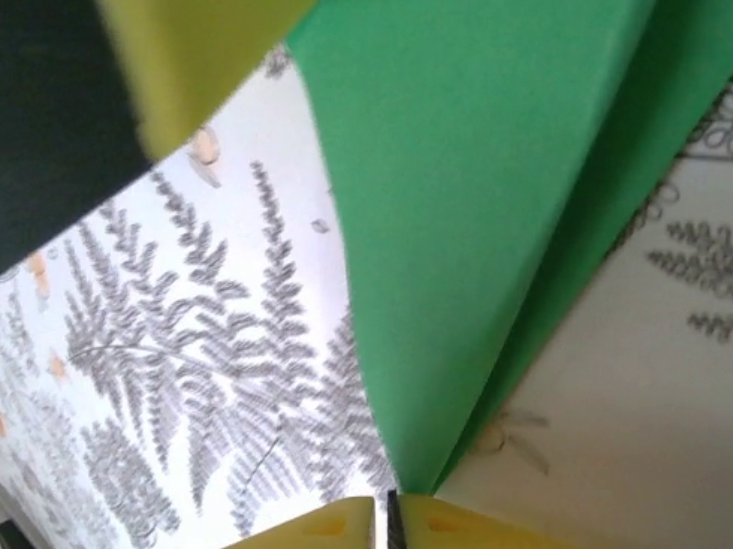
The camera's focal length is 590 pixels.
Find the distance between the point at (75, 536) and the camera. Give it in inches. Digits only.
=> 11.3
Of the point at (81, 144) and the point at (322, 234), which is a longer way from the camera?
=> point at (322, 234)
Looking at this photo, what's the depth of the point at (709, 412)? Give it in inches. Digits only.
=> 2.4
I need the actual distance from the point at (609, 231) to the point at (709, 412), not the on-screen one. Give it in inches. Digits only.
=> 0.9
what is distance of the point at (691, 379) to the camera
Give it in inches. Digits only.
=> 2.4
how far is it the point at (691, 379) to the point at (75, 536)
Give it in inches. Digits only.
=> 12.2
